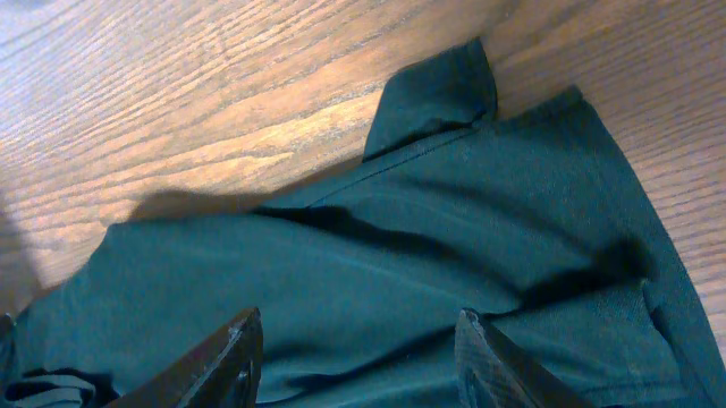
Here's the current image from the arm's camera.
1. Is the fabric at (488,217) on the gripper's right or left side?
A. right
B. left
A
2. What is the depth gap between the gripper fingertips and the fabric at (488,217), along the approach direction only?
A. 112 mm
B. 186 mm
A
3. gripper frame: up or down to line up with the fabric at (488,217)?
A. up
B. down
B
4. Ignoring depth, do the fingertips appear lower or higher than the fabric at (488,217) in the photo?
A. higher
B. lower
B
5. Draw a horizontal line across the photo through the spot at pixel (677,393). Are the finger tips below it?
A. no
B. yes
A
